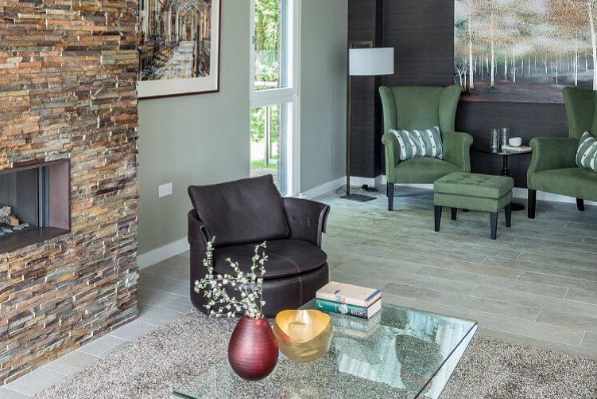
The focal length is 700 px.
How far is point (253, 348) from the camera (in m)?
2.49
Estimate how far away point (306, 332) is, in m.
2.79
